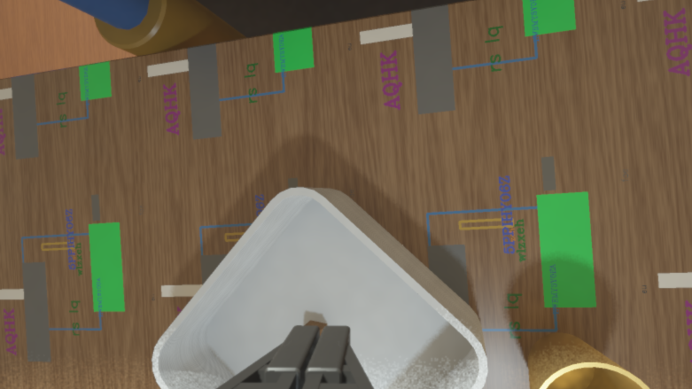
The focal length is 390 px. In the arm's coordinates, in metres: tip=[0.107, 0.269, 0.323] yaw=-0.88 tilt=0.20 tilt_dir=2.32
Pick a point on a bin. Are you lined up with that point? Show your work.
Bin: pixel (331, 289)
Where the gripper would land: (412, 245)
Error right in the picture ≈ -0.077 m
Error up in the picture ≈ -0.045 m
Picture right, in the arm's axes = (cos(yaw), sin(yaw)) = (cos(-0.88), sin(-0.88)) = (0.637, -0.771)
Picture up, in the arm's axes = (-sin(yaw), cos(yaw)) = (0.771, 0.637)
Move = error right * picture right + error up * picture up = -0.077 * (0.637, -0.771) + (-0.045) * (0.771, 0.637) = (-0.084, 0.031) m
New position = tip + move = (0.107, 0.269) + (-0.084, 0.031) = (0.023, 0.300) m
Distance to move = sqrt((-0.084)^2 + 0.031^2) = 0.090 m
Lined up (within 0.02 m)? 0.090 >= 0.02, so no
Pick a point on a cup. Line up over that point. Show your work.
Cup: pixel (582, 381)
Where the gripper would land: (412, 245)
Error right in the picture ≈ 0.145 m
Error up in the picture ≈ -0.108 m
Picture right, in the arm's axes = (cos(yaw), sin(yaw)) = (cos(-0.88), sin(-0.88)) = (0.637, -0.771)
Picture up, in the arm's axes = (-sin(yaw), cos(yaw)) = (0.771, 0.637)
Move = error right * picture right + error up * picture up = 0.145 * (0.637, -0.771) + (-0.108) * (0.771, 0.637) = (0.009, -0.181) m
New position = tip + move = (0.107, 0.269) + (0.009, -0.181) = (0.116, 0.088) m
Distance to move = sqrt(0.009^2 + (-0.181)^2) = 0.181 m
Already lined up (within 0.02 m)? 0.181 >= 0.02, so no
